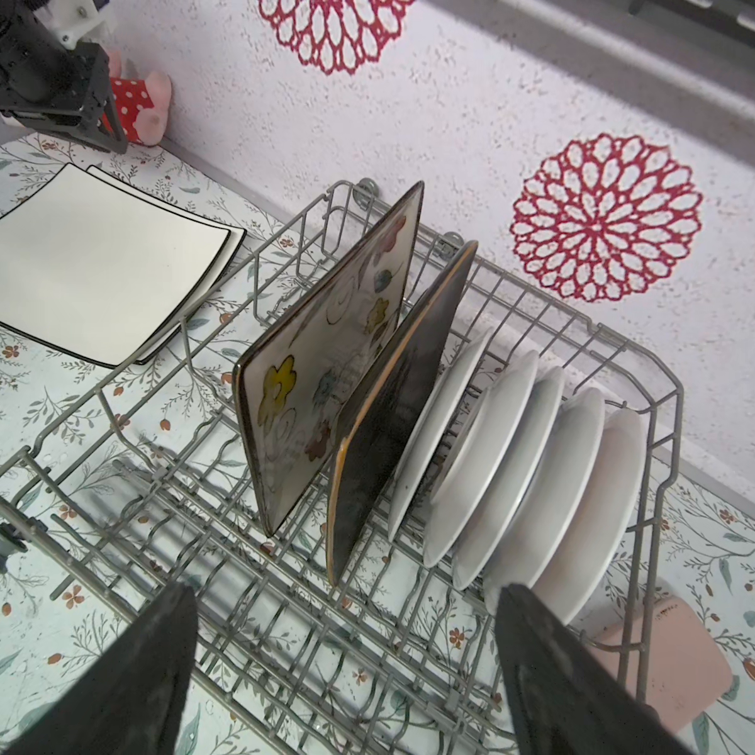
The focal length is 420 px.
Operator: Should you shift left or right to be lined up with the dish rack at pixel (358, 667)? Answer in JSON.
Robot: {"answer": "right"}
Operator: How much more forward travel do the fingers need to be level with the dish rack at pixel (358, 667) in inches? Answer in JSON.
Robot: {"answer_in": 5.2}
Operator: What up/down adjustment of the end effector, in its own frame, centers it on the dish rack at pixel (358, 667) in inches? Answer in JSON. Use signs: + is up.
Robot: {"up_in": -10.0}
